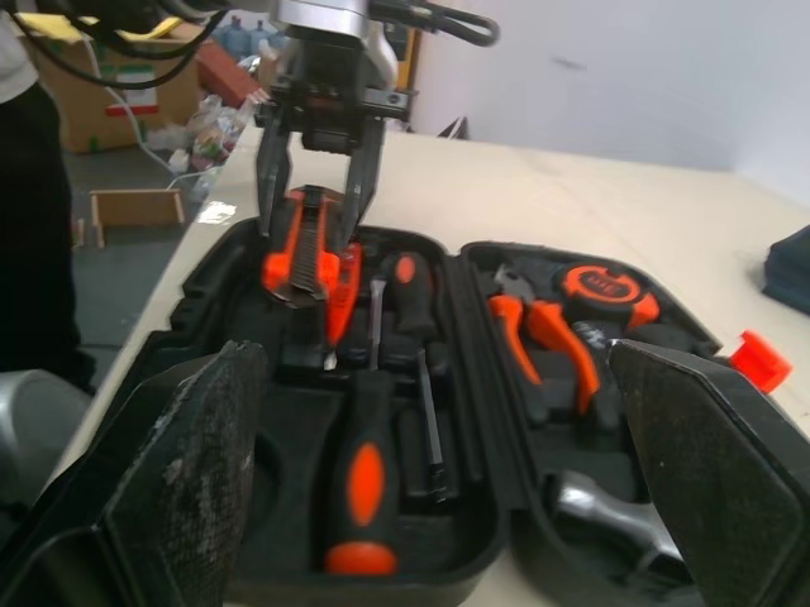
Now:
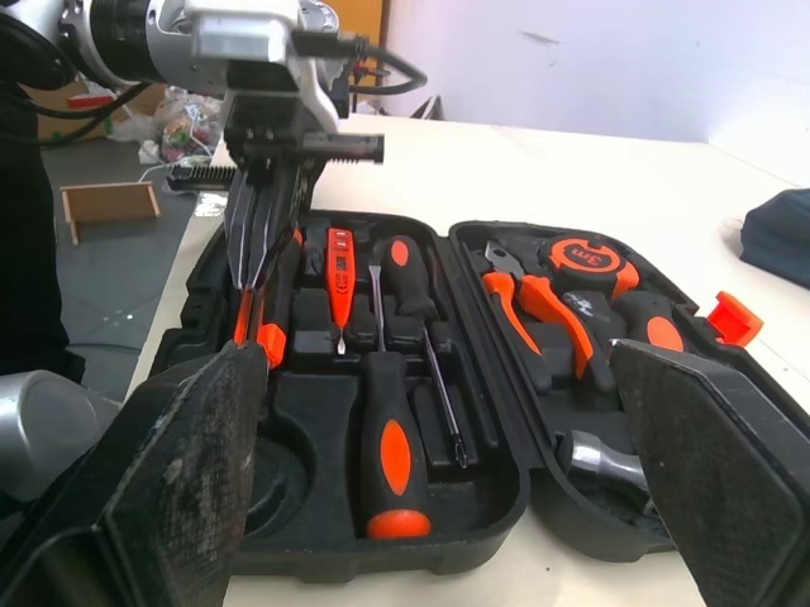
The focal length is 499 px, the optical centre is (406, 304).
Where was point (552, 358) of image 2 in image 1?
[553, 389]
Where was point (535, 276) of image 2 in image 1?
[546, 302]
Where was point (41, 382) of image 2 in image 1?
[35, 382]
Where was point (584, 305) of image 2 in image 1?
[595, 335]
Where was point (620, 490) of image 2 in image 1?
[612, 540]
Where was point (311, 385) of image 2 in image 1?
[291, 399]
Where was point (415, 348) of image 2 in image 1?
[406, 368]
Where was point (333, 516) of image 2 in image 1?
[292, 544]
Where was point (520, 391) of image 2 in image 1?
[513, 422]
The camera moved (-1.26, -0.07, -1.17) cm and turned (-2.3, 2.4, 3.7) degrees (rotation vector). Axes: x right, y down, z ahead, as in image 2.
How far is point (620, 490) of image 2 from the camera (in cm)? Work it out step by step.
In image 1: (612, 540)
Lens distortion: small
Without the rotation = (612, 540) rotated by (2.3, -2.4, -3.7) degrees = (598, 500)
Parallax in x = 598 − 620 = -22 px
Pixels from centre = 598 − 406 = 192 px
Depth = (focal length × move right − pixels from centre × move ahead) / parallax = (499 × (-1.26) − 192 × (-1.17)) / (-22) = (-628.74 − (-224.64)) / (-22) = -404.1 / (-22) = 18.4 cm
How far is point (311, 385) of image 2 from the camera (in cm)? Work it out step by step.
In image 1: (291, 399)
Lens distortion: small
Without the rotation = (291, 399) rotated by (2.3, -2.4, -3.7) degrees = (275, 387)
Parallax in x = 275 − 311 = -36 px
Pixels from centre = 275 − 406 = -131 px
Depth = (focal length × move right − pixels from centre × move ahead) / parallax = (499 × (-1.26) − (-131) × (-1.17)) / (-36) = (-628.74 − 153.27) / (-36) = -782.01 / (-36) = 21.7 cm
